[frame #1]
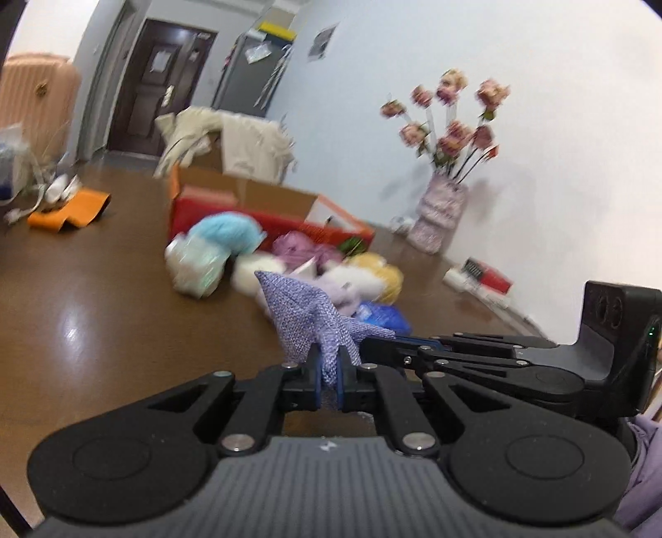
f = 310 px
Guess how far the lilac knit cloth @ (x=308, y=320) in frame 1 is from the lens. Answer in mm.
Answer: 166 mm
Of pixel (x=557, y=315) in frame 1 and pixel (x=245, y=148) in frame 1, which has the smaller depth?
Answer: pixel (x=557, y=315) in frame 1
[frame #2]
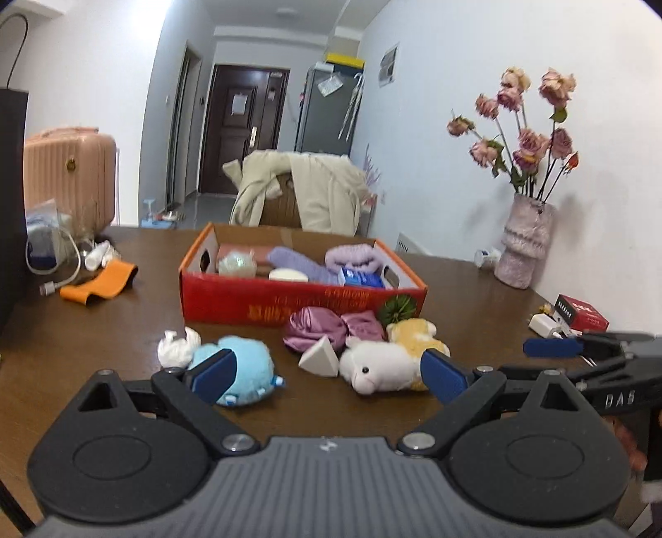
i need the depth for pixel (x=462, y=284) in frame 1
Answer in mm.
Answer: 668 mm
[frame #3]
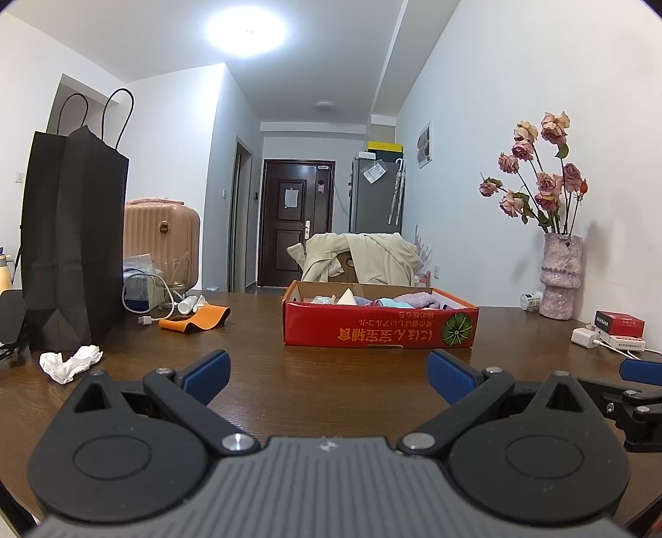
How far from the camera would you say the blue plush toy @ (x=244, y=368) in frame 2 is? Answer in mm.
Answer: 264 mm
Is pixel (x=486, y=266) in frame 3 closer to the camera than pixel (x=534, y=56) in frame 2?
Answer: no
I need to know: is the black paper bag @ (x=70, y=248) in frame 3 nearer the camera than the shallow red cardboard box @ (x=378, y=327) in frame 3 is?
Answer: yes
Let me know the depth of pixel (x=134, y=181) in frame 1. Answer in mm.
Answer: 543 mm
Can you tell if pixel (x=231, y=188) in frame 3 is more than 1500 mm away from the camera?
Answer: yes
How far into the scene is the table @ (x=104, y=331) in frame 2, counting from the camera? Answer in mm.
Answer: 304 mm
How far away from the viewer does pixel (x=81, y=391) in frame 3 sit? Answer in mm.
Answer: 66 mm
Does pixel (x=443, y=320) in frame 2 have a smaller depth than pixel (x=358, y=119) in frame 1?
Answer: yes
